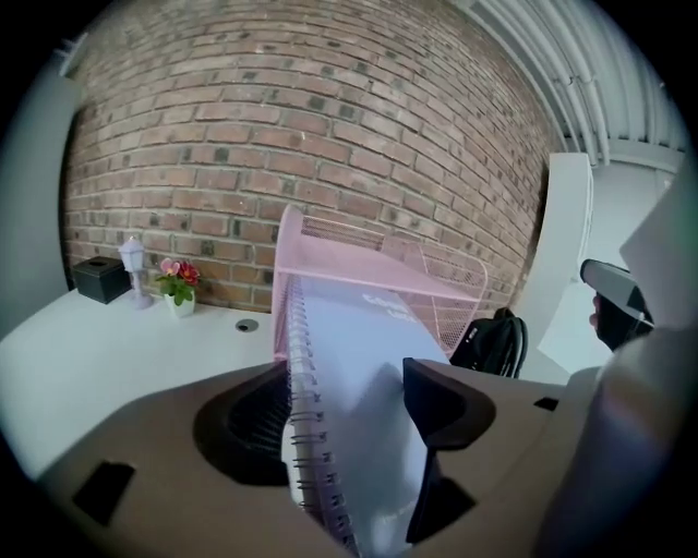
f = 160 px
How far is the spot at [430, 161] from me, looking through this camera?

From where the picture was taken, the spot at [430, 161] is about 40.3 cm away.

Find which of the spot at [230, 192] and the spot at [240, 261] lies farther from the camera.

Ranking the spot at [230, 192] and the spot at [240, 261] by depth, the farther comes out as the spot at [240, 261].

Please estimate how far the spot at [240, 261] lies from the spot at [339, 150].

In the real scene, the spot at [240, 261] and the spot at [339, 150] are separated by 37.7 cm, point to point.

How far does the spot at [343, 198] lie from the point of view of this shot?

The distance from the camera to the spot at [343, 198] is 39.3 cm.

